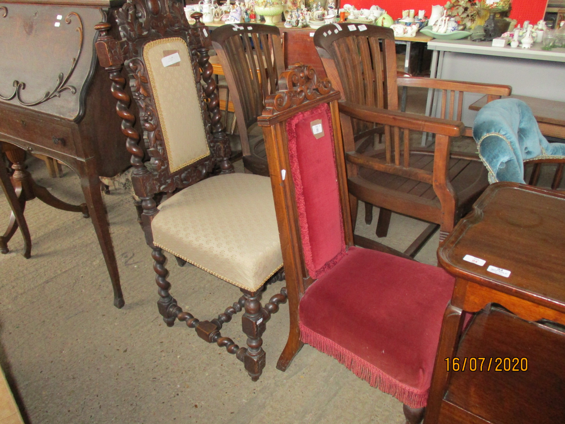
Question: Need to know the nearer one: the carved oak hall chair at <186, 164> or the red velvet back panel at <317, 190>.
Answer: the red velvet back panel

Question: Longest visible extent of the carved oak hall chair at <186, 164>?
Answer: 130 centimetres

Question: What's the real length of the red velvet back panel at <317, 190>, longest dimension?
Answer: 48 centimetres

